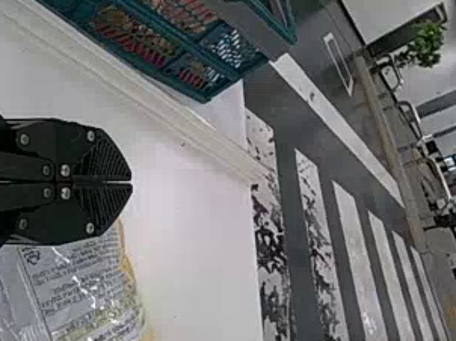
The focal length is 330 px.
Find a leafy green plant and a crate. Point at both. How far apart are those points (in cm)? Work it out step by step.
Leafy green plant: pixel (422, 53), depth: about 756.4 cm
Crate: pixel (168, 35), depth: about 35.7 cm
Offset in the image plane: about 525.7 cm
Depth offset = 756.4 - 35.7 = 720.7 cm
Distance = sqrt(offset in the image plane^2 + depth offset^2) = sqrt(525.7^2 + 720.7^2) = 892.1 cm
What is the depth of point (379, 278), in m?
3.343
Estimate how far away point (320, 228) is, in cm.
260.5
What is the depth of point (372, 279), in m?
3.135
